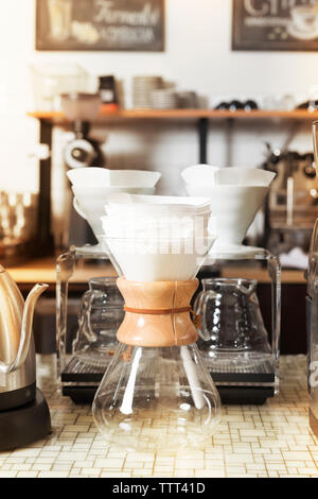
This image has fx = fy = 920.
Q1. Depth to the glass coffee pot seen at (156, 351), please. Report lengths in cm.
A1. approx. 103.5 cm

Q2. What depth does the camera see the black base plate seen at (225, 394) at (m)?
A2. approx. 1.217 m

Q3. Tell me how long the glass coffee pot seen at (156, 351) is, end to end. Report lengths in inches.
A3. approx. 9.3 in

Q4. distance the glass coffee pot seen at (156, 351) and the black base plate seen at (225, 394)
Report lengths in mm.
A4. approx. 217 mm

